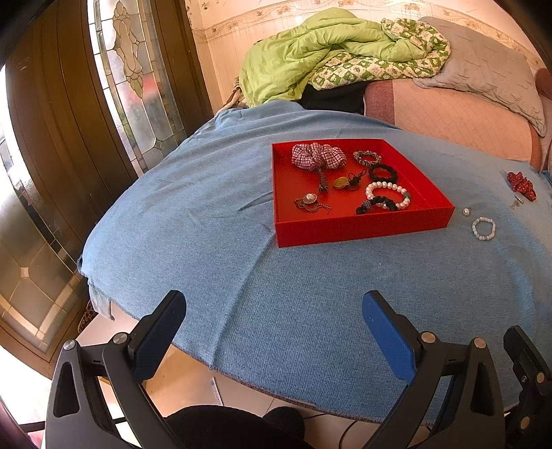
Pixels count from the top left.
Along the camera's viewing axis, the gold pendant at (341, 182) is 31 centimetres out.
From where the picture was taken, the blue cloth at (311, 311) is about 18 centimetres away.
Looking through the camera, the spot at pixel (341, 392) is about 13 centimetres away.
Between the spot at pixel (437, 295) and the red tray at (362, 228), the lens is nearest to the spot at pixel (437, 295).
Measured from the camera, the plaid scrunchie at (317, 156) is 33 centimetres away.
